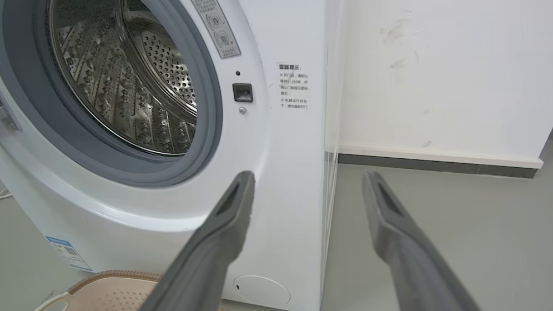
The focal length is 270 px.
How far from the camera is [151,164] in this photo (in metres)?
0.492

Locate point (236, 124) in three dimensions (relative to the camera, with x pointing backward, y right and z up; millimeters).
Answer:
(-354, -51, 40)

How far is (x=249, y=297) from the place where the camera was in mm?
548

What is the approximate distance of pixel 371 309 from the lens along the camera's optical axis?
55.1 cm

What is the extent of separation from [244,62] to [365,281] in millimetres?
551

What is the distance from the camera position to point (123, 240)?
0.537 m

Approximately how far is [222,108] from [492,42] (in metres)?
0.767

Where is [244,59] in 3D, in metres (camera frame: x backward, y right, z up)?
(-0.305, -0.035, 0.105)

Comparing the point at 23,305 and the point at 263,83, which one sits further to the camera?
the point at 23,305

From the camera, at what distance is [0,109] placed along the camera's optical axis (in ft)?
1.461

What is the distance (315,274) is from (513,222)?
651 mm

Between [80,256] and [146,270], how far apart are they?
17.6cm

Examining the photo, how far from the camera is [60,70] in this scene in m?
0.492

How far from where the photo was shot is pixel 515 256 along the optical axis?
1.990 ft

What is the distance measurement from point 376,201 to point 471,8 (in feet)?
2.717

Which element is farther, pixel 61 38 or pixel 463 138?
pixel 463 138

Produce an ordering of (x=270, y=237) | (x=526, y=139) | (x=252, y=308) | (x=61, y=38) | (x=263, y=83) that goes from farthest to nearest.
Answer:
(x=526, y=139) > (x=252, y=308) > (x=61, y=38) > (x=270, y=237) > (x=263, y=83)

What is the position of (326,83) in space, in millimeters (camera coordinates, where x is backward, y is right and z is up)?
(-279, 52, 75)

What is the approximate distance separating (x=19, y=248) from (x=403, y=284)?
3.504 ft

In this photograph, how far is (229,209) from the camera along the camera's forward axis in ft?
0.297

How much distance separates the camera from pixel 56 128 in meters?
0.459

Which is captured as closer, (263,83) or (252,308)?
(263,83)

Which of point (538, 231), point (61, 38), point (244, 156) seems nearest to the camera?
point (244, 156)
